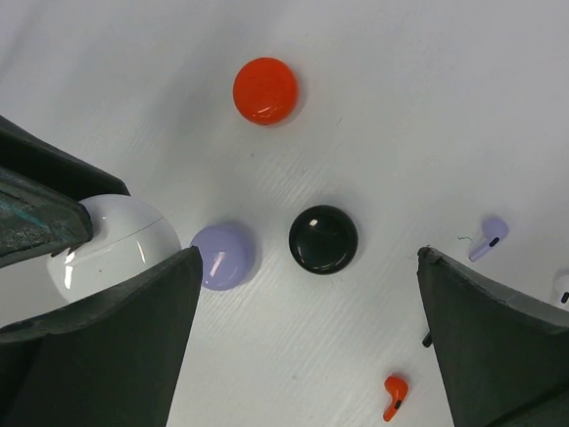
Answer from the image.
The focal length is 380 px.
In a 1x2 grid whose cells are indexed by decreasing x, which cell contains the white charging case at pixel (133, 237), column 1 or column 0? column 1
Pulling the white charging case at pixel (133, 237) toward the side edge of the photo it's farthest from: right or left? right
